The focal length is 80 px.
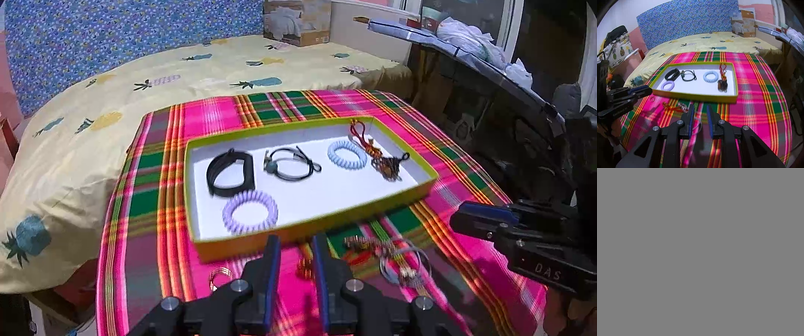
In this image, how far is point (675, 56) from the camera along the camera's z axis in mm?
466

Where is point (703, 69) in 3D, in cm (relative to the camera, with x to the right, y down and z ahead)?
(1.2, -6.8, 31.0)

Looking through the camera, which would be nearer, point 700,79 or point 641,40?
point 700,79

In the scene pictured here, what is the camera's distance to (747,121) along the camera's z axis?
0.150 meters

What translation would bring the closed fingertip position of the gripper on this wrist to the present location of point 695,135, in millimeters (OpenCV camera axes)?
(-11, 69, 21)

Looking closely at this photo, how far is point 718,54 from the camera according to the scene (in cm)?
39.5

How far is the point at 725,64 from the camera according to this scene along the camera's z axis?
27.0 centimetres

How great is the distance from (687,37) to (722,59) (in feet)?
3.722

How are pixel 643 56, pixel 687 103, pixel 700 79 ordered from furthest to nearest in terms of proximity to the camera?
pixel 643 56 > pixel 700 79 > pixel 687 103

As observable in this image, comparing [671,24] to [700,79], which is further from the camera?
[671,24]

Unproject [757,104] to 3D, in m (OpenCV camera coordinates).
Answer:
(0.156, 0.048, 0.172)

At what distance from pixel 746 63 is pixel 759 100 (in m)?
0.201

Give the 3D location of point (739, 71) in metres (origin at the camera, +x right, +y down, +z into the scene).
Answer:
(0.151, -0.057, 0.274)

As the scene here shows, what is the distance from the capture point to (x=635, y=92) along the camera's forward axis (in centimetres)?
12.8

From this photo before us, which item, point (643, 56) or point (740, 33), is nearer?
point (740, 33)

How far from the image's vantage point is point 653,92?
24.0 cm

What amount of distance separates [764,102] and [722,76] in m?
0.157

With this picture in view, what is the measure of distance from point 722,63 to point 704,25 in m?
1.331

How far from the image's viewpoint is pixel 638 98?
0.128m

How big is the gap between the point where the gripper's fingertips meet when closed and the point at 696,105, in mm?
77

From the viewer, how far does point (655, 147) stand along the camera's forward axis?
4.3 centimetres

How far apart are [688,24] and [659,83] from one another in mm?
1328

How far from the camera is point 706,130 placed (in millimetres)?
155

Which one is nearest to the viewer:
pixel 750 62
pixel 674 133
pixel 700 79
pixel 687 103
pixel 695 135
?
pixel 674 133

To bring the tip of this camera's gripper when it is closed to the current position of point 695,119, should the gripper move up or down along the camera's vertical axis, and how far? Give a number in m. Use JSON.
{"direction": "down", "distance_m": 0.041}

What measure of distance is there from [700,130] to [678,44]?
3.614 ft

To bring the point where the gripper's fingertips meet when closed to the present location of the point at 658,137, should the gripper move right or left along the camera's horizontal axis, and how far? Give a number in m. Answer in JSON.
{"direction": "left", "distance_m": 0.039}
